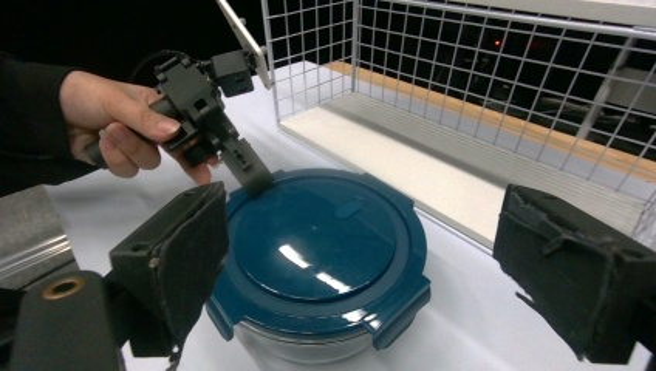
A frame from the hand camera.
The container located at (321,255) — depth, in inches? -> Around 8.2 inches
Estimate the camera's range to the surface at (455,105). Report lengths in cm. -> Around 51.5 centimeters
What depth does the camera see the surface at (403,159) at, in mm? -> Around 392 millimeters
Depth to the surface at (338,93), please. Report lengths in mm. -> Around 548 millimeters
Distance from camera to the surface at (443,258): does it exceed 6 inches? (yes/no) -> Yes
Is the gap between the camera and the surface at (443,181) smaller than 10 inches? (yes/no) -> No
